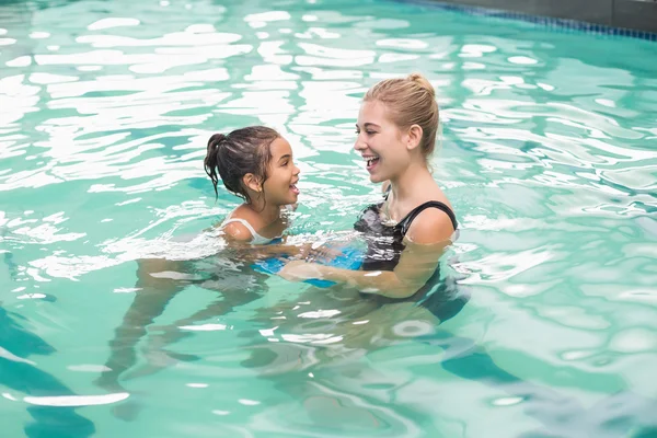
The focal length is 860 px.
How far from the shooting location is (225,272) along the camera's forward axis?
3.88m

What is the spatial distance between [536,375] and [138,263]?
188 cm

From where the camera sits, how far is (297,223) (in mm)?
4520

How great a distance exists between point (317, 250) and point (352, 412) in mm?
1090

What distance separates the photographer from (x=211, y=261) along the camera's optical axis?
393cm

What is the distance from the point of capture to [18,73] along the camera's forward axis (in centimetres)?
800

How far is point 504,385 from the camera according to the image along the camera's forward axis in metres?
3.17

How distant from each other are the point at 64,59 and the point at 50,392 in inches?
240

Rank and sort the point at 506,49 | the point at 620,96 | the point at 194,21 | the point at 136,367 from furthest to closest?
the point at 194,21 → the point at 506,49 → the point at 620,96 → the point at 136,367

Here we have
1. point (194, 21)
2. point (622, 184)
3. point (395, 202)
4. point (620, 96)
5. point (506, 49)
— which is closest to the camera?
point (395, 202)

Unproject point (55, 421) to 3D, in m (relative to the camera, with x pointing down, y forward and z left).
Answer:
(0.70, 2.97, 0.94)

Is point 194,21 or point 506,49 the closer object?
point 506,49

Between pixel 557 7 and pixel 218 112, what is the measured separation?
4734 millimetres

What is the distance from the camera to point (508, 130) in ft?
20.2

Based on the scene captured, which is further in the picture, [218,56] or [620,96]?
[218,56]

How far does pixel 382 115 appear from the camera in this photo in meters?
3.78

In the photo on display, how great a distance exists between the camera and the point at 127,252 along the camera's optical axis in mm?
4297

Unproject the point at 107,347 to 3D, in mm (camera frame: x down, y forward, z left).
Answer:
(514, 3453, 882)

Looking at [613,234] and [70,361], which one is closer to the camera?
[70,361]

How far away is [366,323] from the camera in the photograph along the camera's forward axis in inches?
138

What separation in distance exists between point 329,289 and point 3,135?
3.53 m

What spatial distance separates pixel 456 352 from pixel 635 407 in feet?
2.33

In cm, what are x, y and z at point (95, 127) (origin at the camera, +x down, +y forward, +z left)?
(-68, 639, 172)
